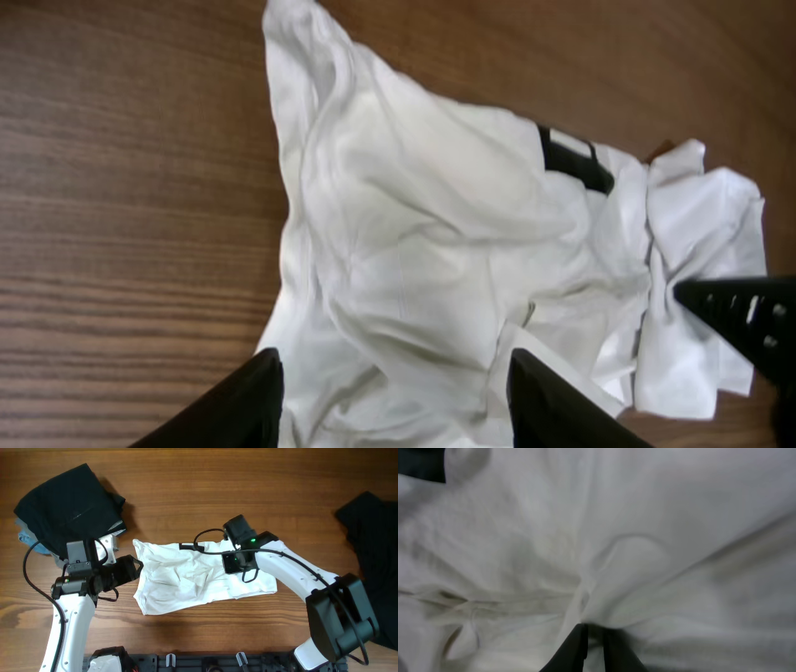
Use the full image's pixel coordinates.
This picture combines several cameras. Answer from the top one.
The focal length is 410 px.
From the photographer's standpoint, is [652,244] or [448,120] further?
[652,244]

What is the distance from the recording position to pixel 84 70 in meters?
0.15

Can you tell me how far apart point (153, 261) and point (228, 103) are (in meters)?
0.07

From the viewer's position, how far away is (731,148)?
1.262 feet

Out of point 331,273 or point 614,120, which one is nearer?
point 331,273

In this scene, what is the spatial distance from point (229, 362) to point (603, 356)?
0.847ft

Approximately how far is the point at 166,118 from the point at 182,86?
0.01 metres

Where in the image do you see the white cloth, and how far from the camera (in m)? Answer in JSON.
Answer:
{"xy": [423, 237], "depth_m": 0.214}

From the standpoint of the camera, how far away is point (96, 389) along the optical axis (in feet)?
0.52

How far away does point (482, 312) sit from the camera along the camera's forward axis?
231mm

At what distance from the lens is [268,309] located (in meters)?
0.19

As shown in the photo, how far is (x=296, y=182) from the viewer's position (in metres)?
0.18

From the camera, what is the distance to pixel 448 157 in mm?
216

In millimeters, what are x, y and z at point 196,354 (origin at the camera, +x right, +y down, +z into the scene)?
(-89, 57, 176)

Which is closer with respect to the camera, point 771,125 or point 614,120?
point 614,120

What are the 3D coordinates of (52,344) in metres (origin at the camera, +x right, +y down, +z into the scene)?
(-0.132, 0.045, 0.152)

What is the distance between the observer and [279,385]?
92 millimetres

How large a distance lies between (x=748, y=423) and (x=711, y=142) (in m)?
0.32
